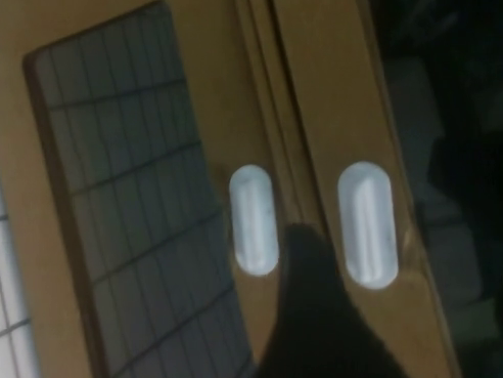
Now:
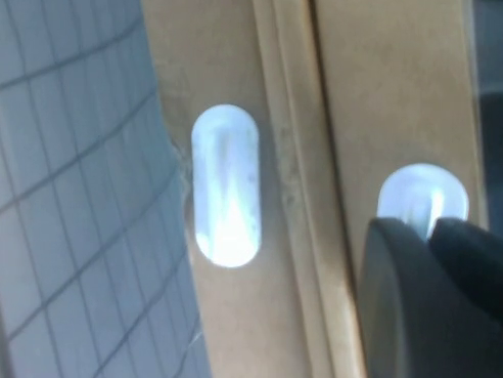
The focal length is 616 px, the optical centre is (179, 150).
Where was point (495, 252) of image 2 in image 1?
on the gripper
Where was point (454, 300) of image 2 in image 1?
on the gripper
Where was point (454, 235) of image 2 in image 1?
on the gripper
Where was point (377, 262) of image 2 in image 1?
on the gripper
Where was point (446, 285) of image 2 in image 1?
on the gripper
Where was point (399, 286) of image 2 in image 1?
on the gripper
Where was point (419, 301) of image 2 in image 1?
on the gripper
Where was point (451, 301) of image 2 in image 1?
on the gripper
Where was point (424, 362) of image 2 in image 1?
on the gripper
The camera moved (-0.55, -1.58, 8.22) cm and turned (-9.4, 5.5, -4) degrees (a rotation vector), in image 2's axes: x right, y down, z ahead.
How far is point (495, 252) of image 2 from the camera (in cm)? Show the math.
Same point in image 1: it moves with the camera, so can't triangulate
Depth by eye ≈ 9.8 cm
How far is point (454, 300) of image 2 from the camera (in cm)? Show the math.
Same point in image 1: it moves with the camera, so can't triangulate
Depth by eye ≈ 8.5 cm
